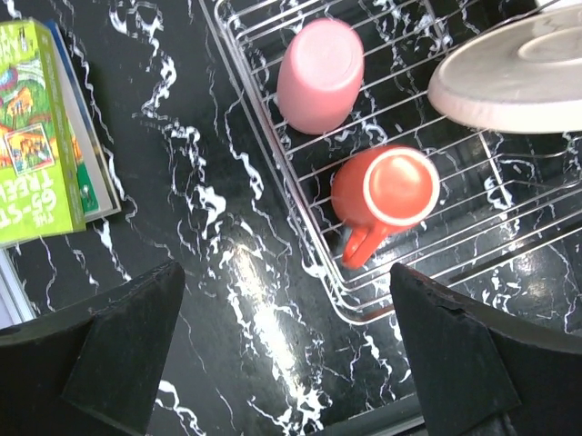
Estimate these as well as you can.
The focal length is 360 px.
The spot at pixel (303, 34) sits twenty-five centimetres from the camera.
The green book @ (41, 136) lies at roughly thirty-three centimetres from the camera.
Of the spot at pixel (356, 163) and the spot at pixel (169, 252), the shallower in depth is the spot at pixel (356, 163).
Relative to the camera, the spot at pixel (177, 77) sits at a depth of thirty-eight centimetres.
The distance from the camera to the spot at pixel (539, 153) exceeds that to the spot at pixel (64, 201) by six centimetres.
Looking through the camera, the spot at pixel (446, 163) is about thirty-nine centimetres away.
